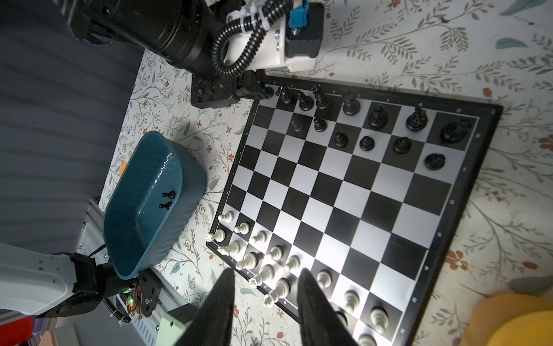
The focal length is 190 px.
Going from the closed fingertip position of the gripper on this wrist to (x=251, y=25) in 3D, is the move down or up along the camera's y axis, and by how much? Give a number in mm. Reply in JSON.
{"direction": "up", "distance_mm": 160}

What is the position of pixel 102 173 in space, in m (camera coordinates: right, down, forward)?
(-0.509, 0.014, 0.600)

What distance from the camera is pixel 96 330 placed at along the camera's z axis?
482mm

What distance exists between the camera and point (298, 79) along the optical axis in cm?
28.6

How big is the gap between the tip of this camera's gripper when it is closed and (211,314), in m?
0.035

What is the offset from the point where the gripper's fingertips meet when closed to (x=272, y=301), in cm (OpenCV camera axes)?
(0.7, 9.2, 12.7)

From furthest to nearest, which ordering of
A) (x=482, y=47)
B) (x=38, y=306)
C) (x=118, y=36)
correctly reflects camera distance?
(x=38, y=306) → (x=482, y=47) → (x=118, y=36)

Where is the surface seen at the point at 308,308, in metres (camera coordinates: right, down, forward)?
(0.015, 0.047, 0.070)

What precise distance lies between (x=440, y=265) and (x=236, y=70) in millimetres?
259

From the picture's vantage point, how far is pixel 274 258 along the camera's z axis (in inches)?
10.08

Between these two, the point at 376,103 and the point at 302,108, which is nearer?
the point at 376,103

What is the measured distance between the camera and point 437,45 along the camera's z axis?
0.729 ft

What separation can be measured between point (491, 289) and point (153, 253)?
0.441m

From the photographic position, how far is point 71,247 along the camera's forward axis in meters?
0.601

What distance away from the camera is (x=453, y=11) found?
8.63 inches

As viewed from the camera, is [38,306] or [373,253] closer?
[373,253]

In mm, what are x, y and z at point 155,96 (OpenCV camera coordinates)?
(-282, -169, 491)

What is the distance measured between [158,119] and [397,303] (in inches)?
21.22

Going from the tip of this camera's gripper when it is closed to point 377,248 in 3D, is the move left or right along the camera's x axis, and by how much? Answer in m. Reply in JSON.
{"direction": "right", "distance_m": 0.121}

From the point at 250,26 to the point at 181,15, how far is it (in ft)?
0.180

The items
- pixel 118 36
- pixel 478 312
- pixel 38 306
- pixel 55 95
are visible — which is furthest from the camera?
pixel 55 95

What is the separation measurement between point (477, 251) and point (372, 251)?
0.091 m

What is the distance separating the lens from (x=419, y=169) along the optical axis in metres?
0.202

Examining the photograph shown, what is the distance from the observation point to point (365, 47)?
26.0 centimetres

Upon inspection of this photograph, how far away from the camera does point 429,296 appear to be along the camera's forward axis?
7.34 inches

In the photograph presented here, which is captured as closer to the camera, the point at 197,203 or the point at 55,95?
the point at 197,203

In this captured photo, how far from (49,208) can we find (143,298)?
1.294 ft
